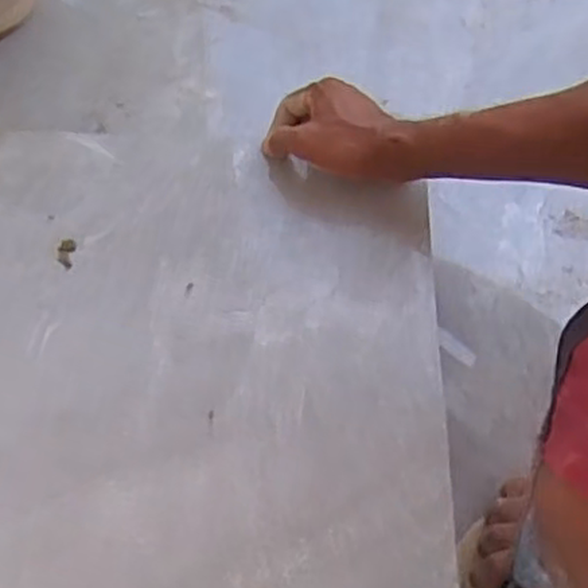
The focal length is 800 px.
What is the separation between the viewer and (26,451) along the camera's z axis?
546 mm

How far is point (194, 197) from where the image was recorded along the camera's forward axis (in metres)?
0.635

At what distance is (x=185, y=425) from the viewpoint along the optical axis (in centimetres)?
55.8

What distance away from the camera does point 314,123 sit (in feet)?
1.966

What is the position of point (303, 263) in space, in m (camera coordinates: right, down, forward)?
(0.007, -0.025, 0.615)

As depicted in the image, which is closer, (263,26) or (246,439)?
(246,439)

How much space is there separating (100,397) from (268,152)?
23.3 cm

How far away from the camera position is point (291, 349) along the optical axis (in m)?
0.581

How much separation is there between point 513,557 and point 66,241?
38.5 cm

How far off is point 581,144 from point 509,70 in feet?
0.883

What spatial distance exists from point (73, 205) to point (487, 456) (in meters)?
0.371

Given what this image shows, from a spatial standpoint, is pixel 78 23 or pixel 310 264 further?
pixel 78 23

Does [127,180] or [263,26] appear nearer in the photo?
[127,180]

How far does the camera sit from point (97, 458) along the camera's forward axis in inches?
21.55

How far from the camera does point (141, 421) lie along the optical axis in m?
0.558

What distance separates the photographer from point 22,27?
728mm

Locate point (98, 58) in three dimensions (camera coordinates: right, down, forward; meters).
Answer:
(-0.189, -0.227, 0.740)

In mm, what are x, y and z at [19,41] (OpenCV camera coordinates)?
(-264, -242, 726)

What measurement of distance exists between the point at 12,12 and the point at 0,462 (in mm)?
423

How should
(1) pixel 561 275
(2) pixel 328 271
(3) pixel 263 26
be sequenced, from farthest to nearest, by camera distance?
(3) pixel 263 26, (1) pixel 561 275, (2) pixel 328 271

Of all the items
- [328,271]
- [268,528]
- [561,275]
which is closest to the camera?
[268,528]

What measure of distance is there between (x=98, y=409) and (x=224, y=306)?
116 millimetres

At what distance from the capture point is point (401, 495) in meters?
0.546
